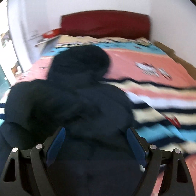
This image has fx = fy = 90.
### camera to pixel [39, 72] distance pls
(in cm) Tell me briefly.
About 55.7 cm from the camera.

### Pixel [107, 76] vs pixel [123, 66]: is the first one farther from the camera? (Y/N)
N

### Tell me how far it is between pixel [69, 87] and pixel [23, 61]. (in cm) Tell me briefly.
About 128.6 cm, straight-line.

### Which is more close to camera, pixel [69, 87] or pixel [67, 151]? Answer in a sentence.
Pixel [67, 151] is closer to the camera.

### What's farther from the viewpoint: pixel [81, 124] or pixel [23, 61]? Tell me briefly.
Looks like pixel [23, 61].

